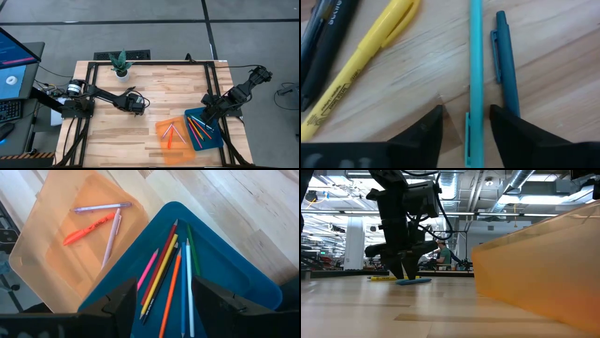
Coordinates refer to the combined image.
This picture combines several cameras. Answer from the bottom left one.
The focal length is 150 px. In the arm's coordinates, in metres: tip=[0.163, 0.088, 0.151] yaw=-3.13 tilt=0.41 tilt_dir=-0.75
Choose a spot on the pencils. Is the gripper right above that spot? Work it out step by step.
Pencils: pixel (162, 276)
Spot straight below the gripper: (183, 258)
Offset right in the image ≈ -0.036 m
Offset up in the image ≈ -0.034 m
Image right, in the arm's axes = (cos(yaw), sin(yaw)) = (cos(-3.13), sin(-3.13)) = (-1.000, -0.012)
Image up, in the arm's axes = (-sin(yaw), cos(yaw)) = (0.012, -1.000)
Move = offset right · image right + offset up · image up = -0.036 · (-1.000, -0.012) + (-0.034) · (0.012, -1.000) = (0.036, 0.034) m
Goal = tip + move = (0.163, 0.088) + (0.036, 0.034) = (0.199, 0.122) m
Distance to move = √(0.036² + 0.034²) = 0.050 m
Lined up (within 0.02 m)? 0.050 ≥ 0.02, so no
